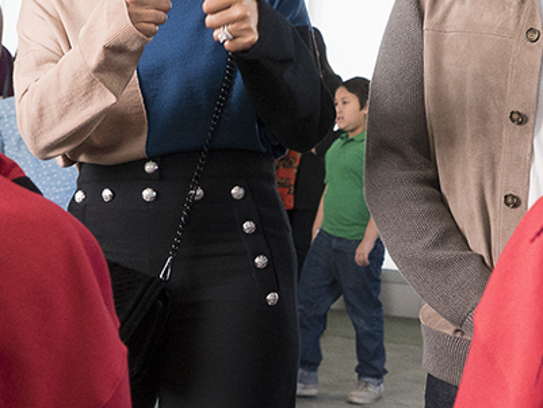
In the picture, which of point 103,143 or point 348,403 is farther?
point 348,403

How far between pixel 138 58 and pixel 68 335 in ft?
2.21

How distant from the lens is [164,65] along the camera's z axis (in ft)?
5.71

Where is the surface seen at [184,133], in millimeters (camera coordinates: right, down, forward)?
(-128, -105, 1720)

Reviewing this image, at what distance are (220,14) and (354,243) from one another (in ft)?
12.8

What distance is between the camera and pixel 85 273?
1.06 metres

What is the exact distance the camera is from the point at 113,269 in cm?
165

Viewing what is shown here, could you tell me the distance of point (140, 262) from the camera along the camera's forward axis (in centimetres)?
173

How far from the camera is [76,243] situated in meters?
1.06

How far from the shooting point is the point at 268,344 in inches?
67.0

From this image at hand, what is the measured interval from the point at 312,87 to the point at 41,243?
75 centimetres

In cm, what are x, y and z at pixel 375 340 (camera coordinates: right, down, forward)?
(49, 64, 534)

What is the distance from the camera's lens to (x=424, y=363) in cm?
170

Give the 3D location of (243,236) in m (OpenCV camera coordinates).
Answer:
(-0.04, 0.05, 1.72)

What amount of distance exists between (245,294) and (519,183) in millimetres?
438

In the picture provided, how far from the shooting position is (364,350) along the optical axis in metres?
5.35

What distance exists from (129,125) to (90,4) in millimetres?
225

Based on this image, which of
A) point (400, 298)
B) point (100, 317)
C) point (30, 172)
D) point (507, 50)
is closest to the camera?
point (100, 317)

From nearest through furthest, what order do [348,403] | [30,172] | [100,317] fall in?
[100,317], [30,172], [348,403]

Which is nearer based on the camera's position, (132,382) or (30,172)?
(132,382)

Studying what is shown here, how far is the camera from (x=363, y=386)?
17.4 feet

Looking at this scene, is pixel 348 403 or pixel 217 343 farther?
pixel 348 403

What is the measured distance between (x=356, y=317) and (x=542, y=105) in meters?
3.86
